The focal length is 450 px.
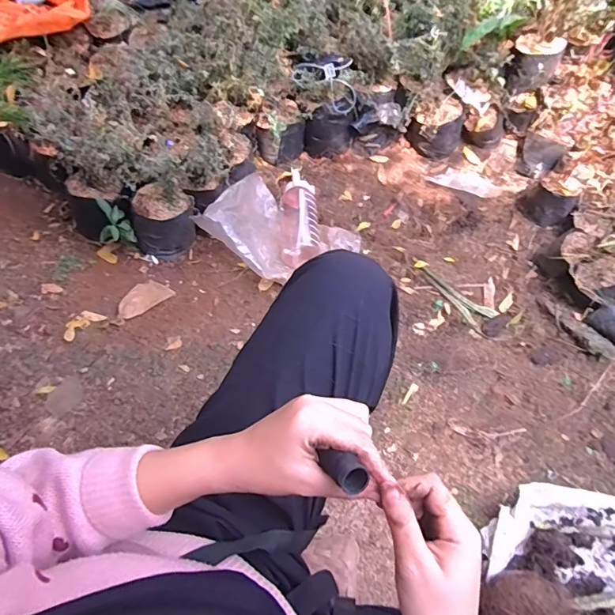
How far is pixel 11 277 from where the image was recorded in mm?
1063

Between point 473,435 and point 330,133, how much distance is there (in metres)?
0.989

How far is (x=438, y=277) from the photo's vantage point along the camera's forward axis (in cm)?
128.1

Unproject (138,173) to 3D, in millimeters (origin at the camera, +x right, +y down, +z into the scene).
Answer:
(-451, -358, 1216)

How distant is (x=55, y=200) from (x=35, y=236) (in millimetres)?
174

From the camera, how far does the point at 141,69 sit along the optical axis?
1272 mm

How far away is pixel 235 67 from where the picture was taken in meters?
1.291

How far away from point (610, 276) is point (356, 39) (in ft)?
3.176

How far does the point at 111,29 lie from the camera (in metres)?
1.503

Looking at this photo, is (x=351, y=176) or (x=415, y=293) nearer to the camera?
(x=415, y=293)

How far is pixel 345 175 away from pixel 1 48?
42.66 inches

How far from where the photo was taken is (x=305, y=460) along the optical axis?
31.1 cm

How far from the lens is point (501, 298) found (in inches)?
49.28

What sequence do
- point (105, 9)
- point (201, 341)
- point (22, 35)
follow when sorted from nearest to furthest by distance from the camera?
point (201, 341) → point (22, 35) → point (105, 9)

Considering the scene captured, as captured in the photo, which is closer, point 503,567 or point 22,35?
point 503,567

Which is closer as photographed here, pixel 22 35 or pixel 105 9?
pixel 22 35

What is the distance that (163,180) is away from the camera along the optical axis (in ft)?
3.770

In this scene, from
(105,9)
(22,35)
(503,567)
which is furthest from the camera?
(105,9)

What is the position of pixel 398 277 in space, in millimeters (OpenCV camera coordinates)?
(258, -84, 1287)

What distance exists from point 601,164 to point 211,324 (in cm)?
118.2

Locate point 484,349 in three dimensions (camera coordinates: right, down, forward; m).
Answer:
(0.448, 0.107, 1.147)

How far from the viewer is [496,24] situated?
1.273 metres

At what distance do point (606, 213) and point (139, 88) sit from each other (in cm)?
131.9
